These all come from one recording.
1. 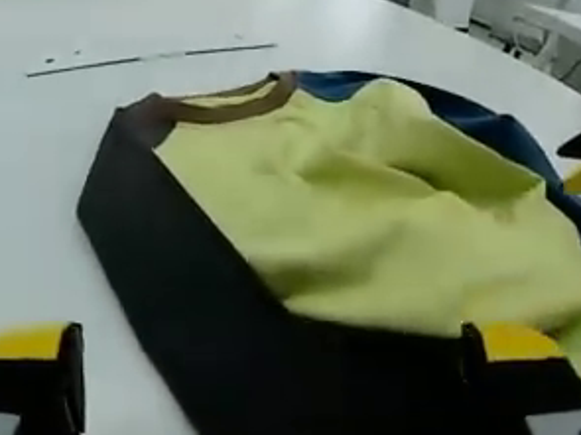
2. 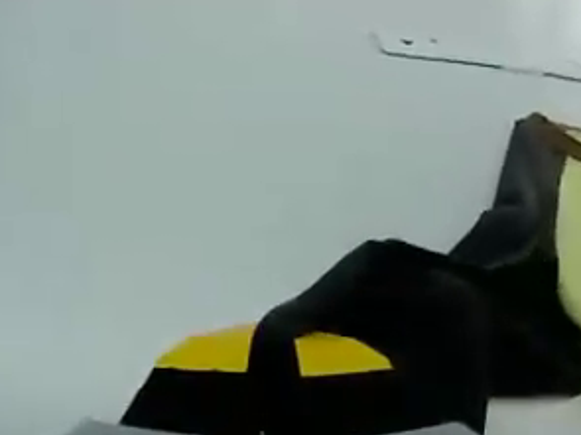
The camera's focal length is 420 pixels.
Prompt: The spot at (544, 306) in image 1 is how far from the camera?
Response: Approximately 14.3cm.

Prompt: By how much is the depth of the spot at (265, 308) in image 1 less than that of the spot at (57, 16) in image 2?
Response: 24.7cm.

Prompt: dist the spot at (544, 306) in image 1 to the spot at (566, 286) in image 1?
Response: Approximately 1.7cm.

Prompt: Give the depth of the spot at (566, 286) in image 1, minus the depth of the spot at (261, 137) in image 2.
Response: -10.9cm.

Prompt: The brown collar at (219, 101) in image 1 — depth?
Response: Approximately 32.4cm.

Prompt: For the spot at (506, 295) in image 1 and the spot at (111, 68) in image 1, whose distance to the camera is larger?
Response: The spot at (111, 68) in image 1.

